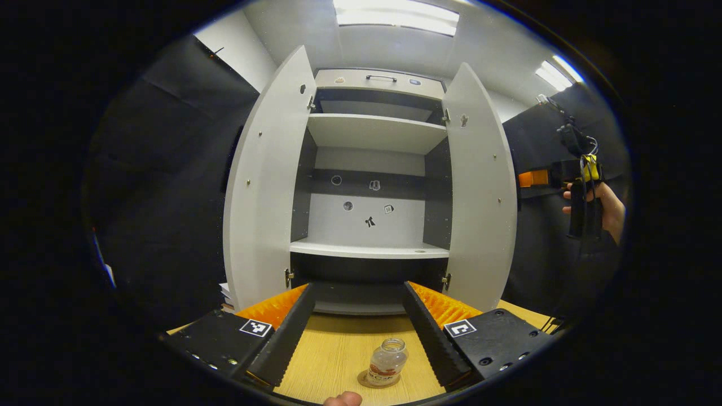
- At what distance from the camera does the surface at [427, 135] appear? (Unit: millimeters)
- 526 mm
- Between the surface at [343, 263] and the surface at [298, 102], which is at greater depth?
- the surface at [343, 263]
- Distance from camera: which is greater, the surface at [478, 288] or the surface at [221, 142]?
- the surface at [221, 142]
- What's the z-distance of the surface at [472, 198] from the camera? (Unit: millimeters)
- 362 mm
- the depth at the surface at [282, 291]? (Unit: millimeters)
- 341 mm
